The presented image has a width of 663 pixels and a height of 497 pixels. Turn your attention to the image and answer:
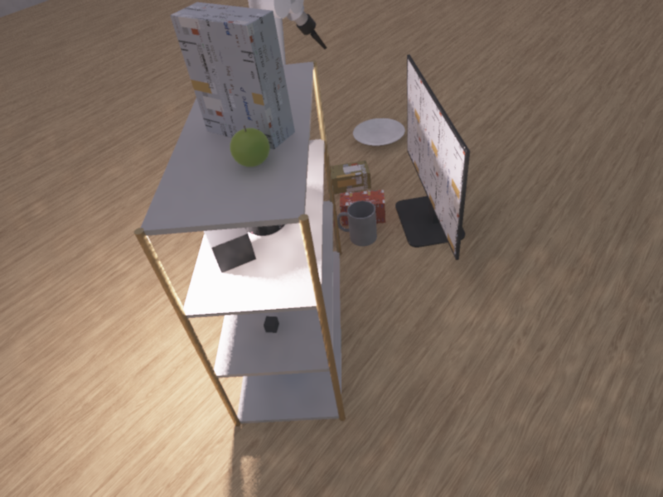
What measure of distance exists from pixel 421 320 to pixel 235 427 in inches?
20.05

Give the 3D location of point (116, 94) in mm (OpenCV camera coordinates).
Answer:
(-1071, -765, 2414)

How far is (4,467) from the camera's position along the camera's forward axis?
1060 millimetres

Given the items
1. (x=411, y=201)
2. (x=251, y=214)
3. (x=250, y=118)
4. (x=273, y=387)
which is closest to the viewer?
(x=251, y=214)

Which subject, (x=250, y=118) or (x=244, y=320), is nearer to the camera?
(x=250, y=118)

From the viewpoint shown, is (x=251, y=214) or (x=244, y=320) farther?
(x=244, y=320)

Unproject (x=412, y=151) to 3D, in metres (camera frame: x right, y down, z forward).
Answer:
(0.257, -0.307, 1.541)

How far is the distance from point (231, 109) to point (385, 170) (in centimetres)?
98.4

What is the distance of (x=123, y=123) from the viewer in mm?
2185

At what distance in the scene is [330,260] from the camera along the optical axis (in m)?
1.131

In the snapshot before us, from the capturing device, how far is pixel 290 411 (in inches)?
42.20

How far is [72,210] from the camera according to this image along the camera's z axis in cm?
173.4

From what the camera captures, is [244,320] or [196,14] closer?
[196,14]

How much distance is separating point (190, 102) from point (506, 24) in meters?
1.664

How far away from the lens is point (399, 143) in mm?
1818

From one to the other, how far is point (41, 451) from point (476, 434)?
94.7 centimetres

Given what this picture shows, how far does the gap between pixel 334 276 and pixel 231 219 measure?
2.304 ft

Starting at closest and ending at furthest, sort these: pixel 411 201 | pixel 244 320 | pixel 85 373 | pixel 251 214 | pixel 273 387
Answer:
1. pixel 251 214
2. pixel 244 320
3. pixel 273 387
4. pixel 85 373
5. pixel 411 201

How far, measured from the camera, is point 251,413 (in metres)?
1.078

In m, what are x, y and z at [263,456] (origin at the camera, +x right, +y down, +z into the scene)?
(-0.143, 0.436, 1.015)

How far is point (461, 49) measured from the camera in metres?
2.362

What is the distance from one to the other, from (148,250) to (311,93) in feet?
1.443

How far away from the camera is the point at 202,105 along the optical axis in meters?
0.824
